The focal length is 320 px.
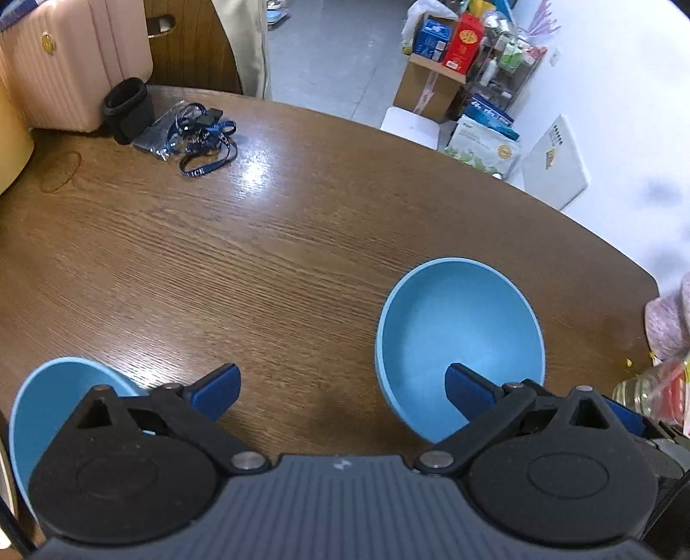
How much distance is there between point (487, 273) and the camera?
0.823 ft

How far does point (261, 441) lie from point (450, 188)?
0.350 metres

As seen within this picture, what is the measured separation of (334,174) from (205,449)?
334 millimetres

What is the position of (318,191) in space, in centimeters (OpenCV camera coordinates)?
(-2.8, -10.5, 33.8)

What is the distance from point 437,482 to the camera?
52mm

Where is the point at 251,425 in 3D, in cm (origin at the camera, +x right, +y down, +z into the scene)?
(-7.5, 11.2, 23.8)

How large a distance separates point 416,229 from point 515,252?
13.7cm

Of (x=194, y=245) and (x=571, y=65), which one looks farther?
(x=571, y=65)

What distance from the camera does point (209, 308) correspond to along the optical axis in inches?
10.59

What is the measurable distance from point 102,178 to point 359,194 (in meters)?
0.322

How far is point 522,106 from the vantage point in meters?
1.294

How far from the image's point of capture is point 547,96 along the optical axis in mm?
1039

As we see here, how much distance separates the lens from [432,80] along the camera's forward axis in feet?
4.495

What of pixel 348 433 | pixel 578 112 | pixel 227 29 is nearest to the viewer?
pixel 348 433

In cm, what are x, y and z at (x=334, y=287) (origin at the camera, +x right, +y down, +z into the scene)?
(-0.9, 0.0, 29.7)

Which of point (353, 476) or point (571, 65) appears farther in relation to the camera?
point (571, 65)

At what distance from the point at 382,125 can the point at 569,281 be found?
1.410 m

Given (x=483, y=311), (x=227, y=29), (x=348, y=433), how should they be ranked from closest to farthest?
1. (x=348, y=433)
2. (x=483, y=311)
3. (x=227, y=29)

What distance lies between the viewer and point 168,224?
0.962 ft

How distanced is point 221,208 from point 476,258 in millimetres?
283

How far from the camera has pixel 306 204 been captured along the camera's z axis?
0.329m

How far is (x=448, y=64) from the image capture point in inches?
49.06

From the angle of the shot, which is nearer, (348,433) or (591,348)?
(348,433)
